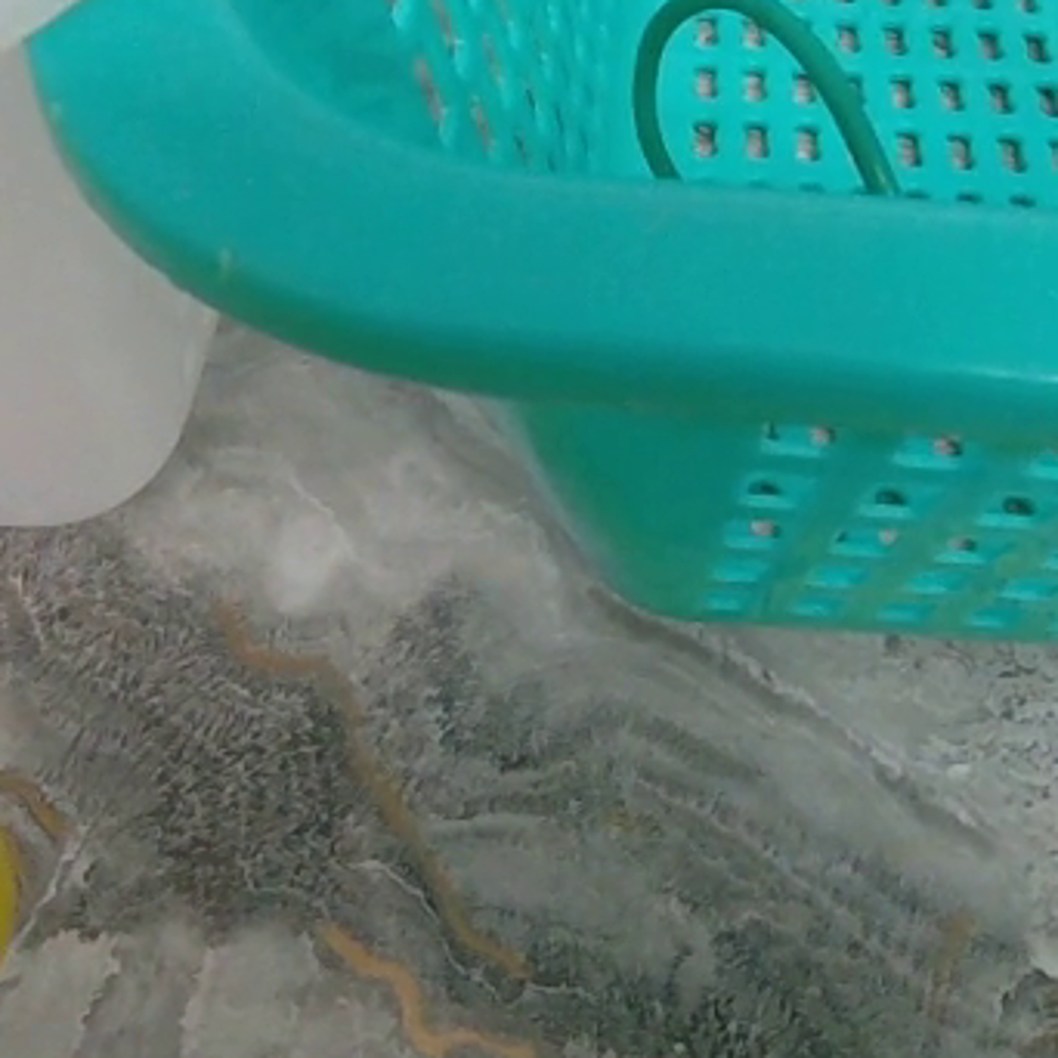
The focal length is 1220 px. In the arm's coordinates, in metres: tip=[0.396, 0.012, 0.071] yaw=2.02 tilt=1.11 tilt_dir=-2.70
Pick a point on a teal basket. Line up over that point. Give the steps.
Teal basket: pixel (821, 301)
Going straight down, the gripper lands at: (597, 1016)
Error right in the picture ≈ 0.010 m
Error up in the picture ≈ 0.011 m
Picture right, in the arm's axes = (cos(yaw), sin(yaw)) = (cos(2.02), sin(2.02)) = (-0.434, 0.901)
Picture up, in the arm's axes = (-sin(yaw), cos(yaw)) = (-0.901, -0.434)
Move = error right × picture right + error up × picture up = 0.010 × (-0.434, 0.901) + 0.011 × (-0.901, -0.434) = (-0.014, 0.004) m
New position = tip + move = (0.396, 0.012) + (-0.014, 0.004) = (0.382, 0.016) m
Distance to move = √((-0.014)² + 0.004²) = 0.015 m
Lined up before moving (within 0.02 m)? 0.015 < 0.02, so yes
